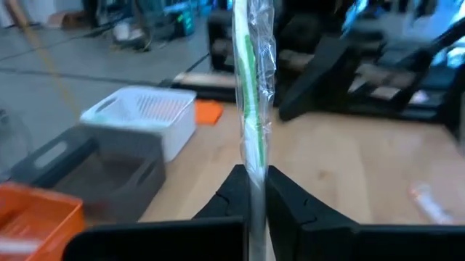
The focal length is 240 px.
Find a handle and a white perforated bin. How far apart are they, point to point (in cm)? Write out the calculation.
Handle: at (41, 175), depth ~ 39.0 cm
White perforated bin: at (152, 109), depth ~ 56.4 cm
Offset across the image ~ 18.0 cm
Depth offset = 56.4 - 39.0 = 17.4 cm
Straight-line distance = sqrt(offset across the image**2 + depth offset**2) = sqrt(18.0**2 + 17.4**2) = 25.0 cm
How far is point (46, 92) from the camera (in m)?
2.856
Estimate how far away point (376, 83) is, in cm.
18.7
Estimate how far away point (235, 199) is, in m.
0.073
